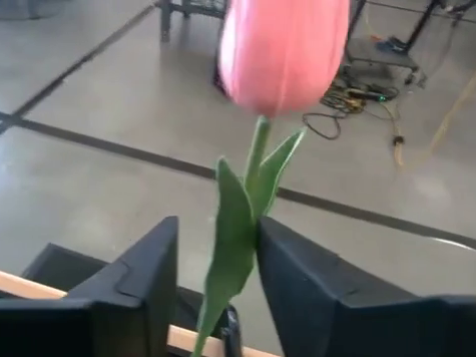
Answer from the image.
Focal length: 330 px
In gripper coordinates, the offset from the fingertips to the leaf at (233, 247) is 0.3 cm to the right, 0.3 cm down and 0.3 cm back.
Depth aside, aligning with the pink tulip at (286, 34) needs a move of 1.4 cm to the right and 6.1 cm up.
